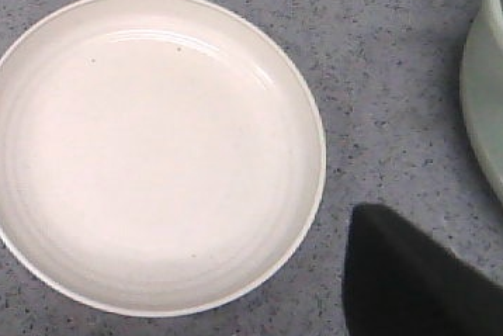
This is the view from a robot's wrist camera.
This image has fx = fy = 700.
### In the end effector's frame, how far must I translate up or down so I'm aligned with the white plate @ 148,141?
4.3 in down

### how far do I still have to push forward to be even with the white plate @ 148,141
About 10.3 in

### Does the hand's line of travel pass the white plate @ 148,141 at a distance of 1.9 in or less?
No

